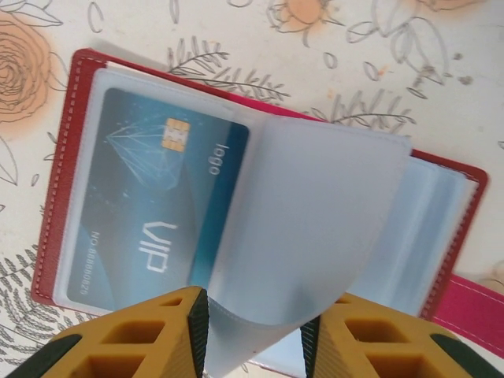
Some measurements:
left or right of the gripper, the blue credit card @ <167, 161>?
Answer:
left
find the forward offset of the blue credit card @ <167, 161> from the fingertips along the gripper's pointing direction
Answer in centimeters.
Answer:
3.8 cm
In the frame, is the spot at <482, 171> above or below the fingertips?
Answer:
above
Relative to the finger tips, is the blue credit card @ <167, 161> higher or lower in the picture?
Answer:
higher
